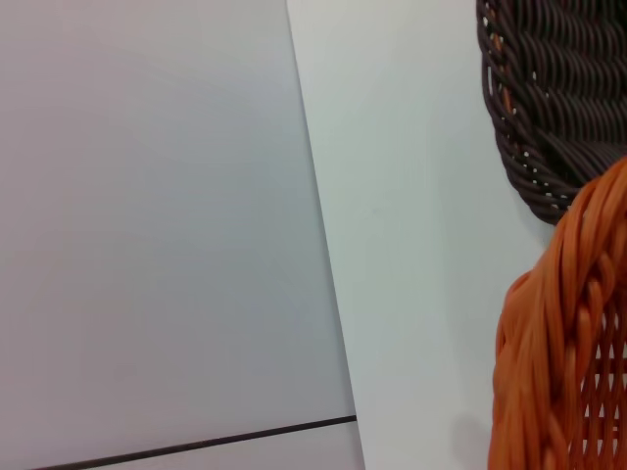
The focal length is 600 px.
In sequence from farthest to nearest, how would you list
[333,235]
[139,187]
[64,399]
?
[333,235] > [139,187] > [64,399]

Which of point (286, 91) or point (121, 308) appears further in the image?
point (286, 91)

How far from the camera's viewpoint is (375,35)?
1.400 feet

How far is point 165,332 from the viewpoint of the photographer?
0.34 meters

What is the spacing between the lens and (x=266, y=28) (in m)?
0.48

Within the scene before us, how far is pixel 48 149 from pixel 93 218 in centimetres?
4.4

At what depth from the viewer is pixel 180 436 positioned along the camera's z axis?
0.33m

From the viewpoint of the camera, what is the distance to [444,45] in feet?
1.26

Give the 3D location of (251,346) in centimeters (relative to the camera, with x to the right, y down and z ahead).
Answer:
(-3.5, 6.9, 37.9)

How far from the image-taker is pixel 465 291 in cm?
36.6

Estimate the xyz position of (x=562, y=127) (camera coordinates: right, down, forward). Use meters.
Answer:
(0.132, -0.057, 0.310)

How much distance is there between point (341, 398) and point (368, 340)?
4.5 centimetres

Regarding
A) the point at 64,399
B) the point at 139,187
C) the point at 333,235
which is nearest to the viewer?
the point at 64,399

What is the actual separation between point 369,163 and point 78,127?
194mm

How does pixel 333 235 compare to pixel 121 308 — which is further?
pixel 333 235

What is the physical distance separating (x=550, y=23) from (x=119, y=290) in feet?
0.89

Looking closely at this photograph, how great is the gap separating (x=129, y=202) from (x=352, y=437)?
0.22 metres

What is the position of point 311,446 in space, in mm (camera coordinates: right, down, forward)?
(3, 135, 387)

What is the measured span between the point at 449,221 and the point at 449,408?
0.12 meters

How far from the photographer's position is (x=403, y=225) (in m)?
0.40

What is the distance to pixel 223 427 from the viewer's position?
34.7cm

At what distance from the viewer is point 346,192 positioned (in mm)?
440

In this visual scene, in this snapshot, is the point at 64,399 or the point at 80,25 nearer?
the point at 64,399
